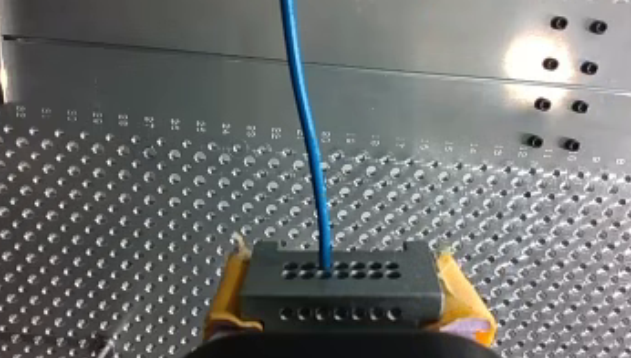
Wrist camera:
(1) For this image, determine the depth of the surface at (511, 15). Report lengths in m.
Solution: About 0.411 meters
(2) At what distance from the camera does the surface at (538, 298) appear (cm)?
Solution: About 47.8 centimeters
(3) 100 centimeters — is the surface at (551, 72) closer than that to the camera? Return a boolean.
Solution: True
